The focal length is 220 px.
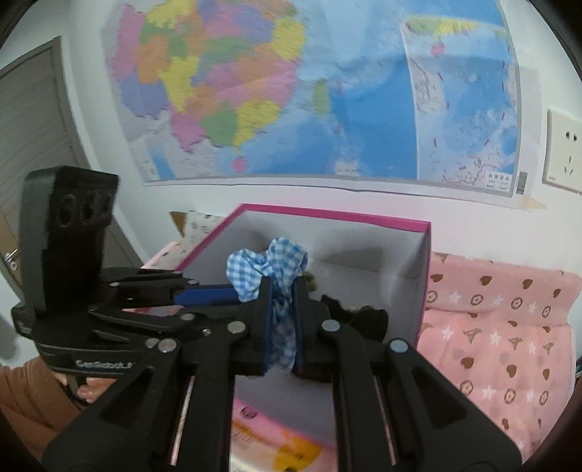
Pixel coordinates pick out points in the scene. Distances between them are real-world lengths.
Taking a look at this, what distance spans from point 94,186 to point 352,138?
25.2cm

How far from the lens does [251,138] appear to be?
316 mm

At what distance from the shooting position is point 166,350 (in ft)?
0.208

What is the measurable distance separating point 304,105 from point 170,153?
0.370m

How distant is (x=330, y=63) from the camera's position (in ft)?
0.630

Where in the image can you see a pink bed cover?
(509, 327)

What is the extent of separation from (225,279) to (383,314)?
253 mm

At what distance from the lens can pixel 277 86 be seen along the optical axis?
24.2 cm

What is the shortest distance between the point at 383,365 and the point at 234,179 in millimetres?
380

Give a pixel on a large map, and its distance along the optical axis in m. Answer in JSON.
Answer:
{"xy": [327, 91], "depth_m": 0.215}

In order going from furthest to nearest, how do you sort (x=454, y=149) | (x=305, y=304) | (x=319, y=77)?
1. (x=319, y=77)
2. (x=454, y=149)
3. (x=305, y=304)

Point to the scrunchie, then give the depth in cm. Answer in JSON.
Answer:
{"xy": [271, 261], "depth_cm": 13.2}

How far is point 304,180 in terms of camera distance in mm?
314

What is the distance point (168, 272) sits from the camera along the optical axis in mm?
162

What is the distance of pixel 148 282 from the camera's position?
0.452ft

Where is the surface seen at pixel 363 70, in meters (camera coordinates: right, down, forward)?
(0.085, -0.164, 0.180)

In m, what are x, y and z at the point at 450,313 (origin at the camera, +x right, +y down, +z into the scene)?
(0.223, 0.114, 0.218)

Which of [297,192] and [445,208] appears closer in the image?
[445,208]

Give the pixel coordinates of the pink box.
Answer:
[424, 276]

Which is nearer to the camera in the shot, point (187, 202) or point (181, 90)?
point (181, 90)

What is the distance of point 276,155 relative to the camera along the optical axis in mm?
312
